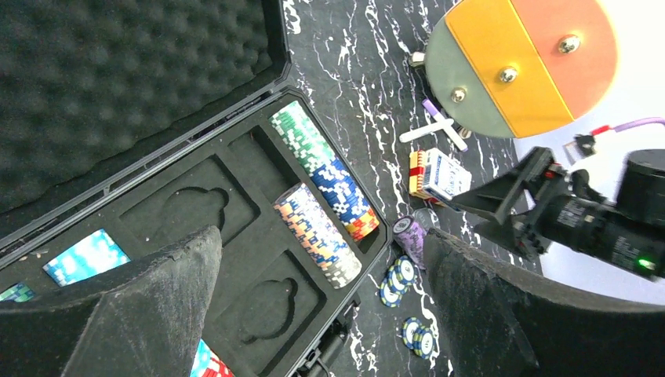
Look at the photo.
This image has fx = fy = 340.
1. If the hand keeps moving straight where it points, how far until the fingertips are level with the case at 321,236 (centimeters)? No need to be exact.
9 centimeters from the fingertips.
